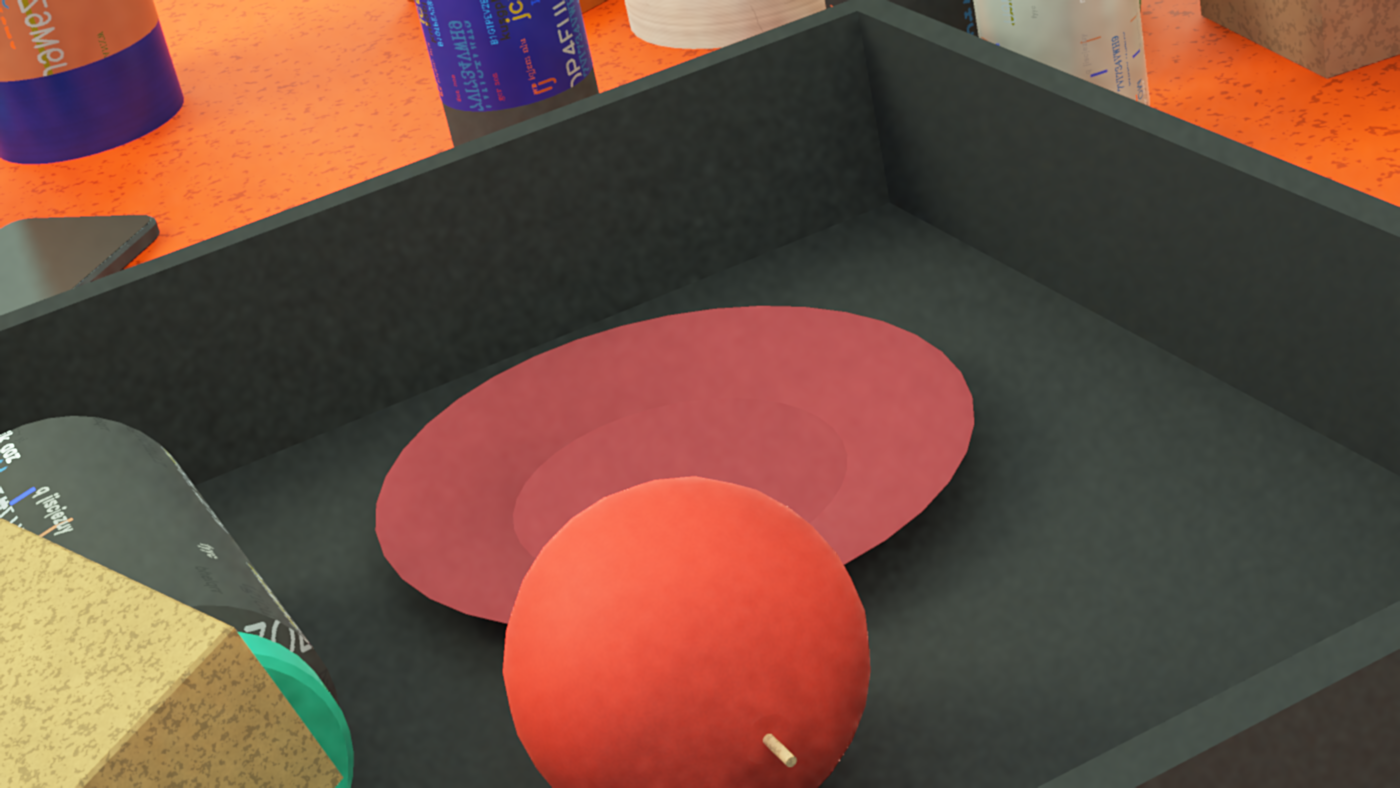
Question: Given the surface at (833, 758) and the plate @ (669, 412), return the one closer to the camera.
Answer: The surface at (833, 758).

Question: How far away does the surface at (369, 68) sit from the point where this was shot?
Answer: 107.1 cm.

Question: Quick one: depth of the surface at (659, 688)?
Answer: 49.3 cm.

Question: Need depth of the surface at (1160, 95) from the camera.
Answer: 87.2 cm.

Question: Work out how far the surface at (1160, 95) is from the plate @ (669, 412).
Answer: 26.5 cm.

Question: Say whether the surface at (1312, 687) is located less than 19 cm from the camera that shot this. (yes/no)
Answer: No.

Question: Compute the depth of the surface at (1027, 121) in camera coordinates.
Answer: 72.0 cm.

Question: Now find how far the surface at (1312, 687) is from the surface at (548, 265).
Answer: 39.0 cm.

